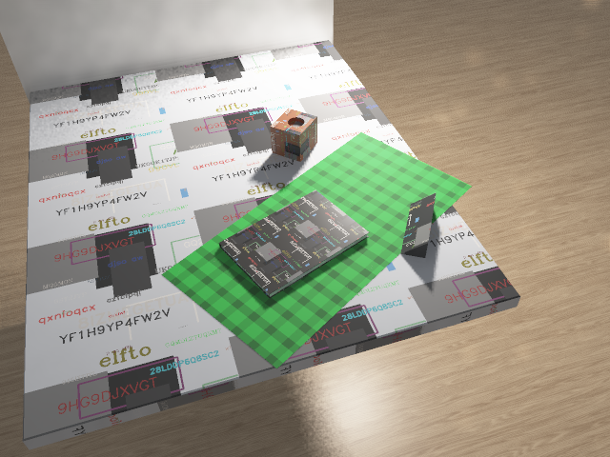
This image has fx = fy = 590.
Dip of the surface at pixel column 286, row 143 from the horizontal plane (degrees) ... 90
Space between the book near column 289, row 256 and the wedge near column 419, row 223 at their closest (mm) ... 59
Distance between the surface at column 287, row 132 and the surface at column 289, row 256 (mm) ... 283
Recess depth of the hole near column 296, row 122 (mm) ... 10
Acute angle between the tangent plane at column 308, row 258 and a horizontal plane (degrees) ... 0
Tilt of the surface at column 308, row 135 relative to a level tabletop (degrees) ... 89
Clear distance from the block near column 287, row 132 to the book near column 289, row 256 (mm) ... 101
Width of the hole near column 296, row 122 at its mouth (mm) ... 33
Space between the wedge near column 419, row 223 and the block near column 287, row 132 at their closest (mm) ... 240
